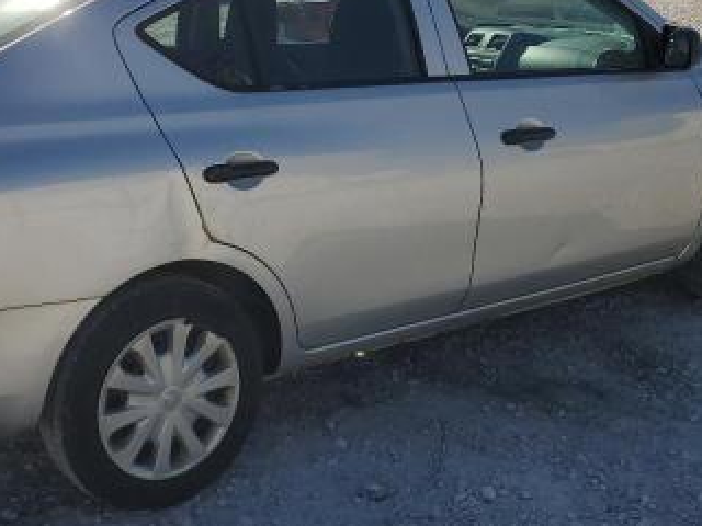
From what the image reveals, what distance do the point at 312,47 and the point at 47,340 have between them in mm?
1243

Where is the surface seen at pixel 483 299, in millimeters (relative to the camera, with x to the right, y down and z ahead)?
(443, 119, 3883)

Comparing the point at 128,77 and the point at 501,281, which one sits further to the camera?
the point at 501,281

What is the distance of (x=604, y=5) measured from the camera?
421 cm

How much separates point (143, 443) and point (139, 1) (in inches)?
48.9

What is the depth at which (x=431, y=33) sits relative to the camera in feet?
12.0

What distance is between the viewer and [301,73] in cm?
336

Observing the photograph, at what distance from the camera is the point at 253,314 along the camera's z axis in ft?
11.0

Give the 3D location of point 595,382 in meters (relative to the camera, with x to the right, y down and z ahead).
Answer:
(0.87, 0.42, 4.18)

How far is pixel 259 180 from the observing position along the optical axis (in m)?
3.14

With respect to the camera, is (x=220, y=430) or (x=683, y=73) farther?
(x=683, y=73)

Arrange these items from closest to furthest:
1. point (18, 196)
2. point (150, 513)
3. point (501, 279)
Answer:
point (18, 196) < point (150, 513) < point (501, 279)

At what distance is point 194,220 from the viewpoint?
3.03m

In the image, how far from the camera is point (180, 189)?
2990mm

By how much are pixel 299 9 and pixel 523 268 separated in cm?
118

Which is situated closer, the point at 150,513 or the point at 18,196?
the point at 18,196

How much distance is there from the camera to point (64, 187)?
2.80 meters

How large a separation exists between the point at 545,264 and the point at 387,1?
108 cm

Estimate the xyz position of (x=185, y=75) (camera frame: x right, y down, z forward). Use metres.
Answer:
(-0.46, -0.52, 3.09)

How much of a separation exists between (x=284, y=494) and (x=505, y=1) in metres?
1.98

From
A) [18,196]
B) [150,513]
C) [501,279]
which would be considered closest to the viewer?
[18,196]

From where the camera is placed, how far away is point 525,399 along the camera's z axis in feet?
13.2

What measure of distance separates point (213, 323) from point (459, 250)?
3.02 feet
